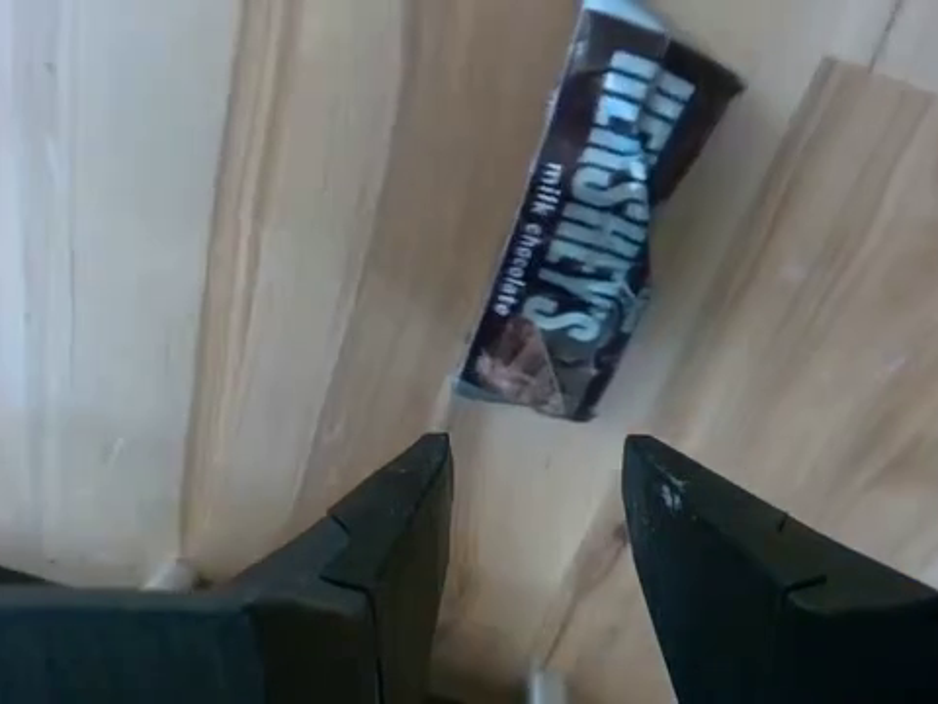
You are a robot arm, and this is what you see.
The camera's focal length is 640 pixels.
[INFO] forward reach from the jaw tips to the dark brown chocolate bar: 0.7 cm.
[INFO] tool-frame up/down offset to the dark brown chocolate bar: 6.0 cm up.
[INFO] sideways alignment to the dark brown chocolate bar: 1.4 cm right.
